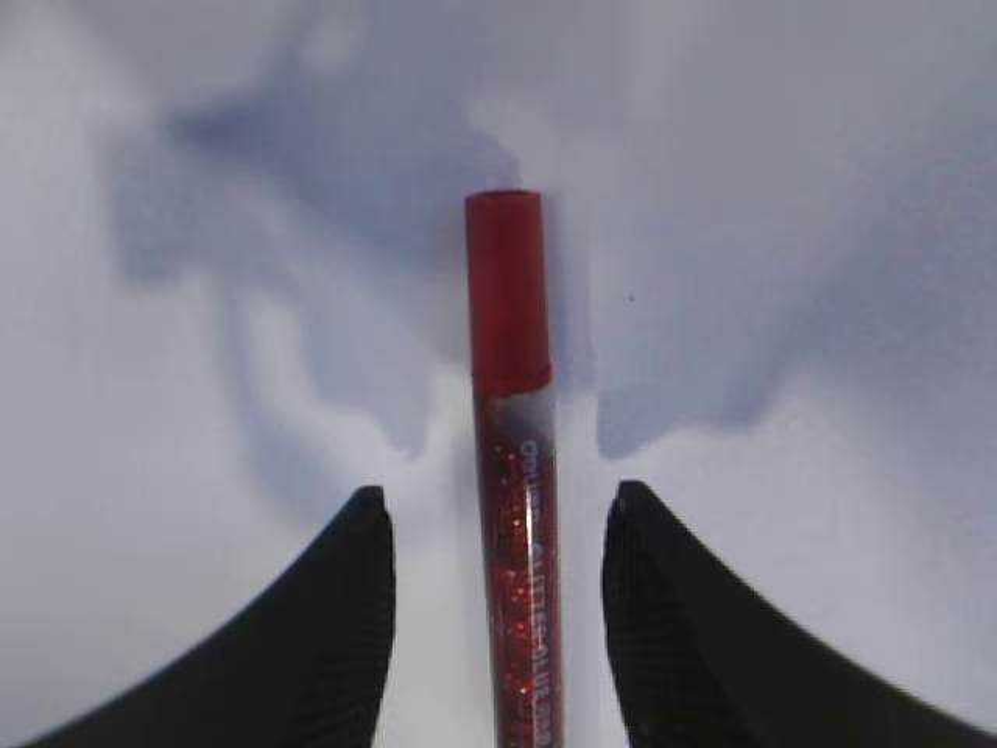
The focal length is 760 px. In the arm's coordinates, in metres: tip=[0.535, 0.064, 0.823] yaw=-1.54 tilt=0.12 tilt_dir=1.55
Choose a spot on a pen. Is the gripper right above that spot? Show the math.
Pen: pixel (513, 469)
Where the gripper would land: (502, 459)
Offset right in the image ≈ 0.002 m
Offset up in the image ≈ -0.002 m
Image right, in the arm's axes = (cos(yaw), sin(yaw)) = (cos(-1.54), sin(-1.54)) = (0.031, -1.000)
Image up, in the arm's axes = (-sin(yaw), cos(yaw)) = (1.000, 0.031)
Move = offset right × image right + offset up × image up = 0.002 × (0.031, -1.000) + (-0.002) × (1.000, 0.031) = (-0.002, -0.002) m
New position = tip + move = (0.535, 0.064) + (-0.002, -0.002) = (0.533, 0.062) m
Length of the move = √((-0.002)² + (-0.002)²) = 0.003 m
Lined up (within 0.02 m)? 0.003 < 0.02, so yes
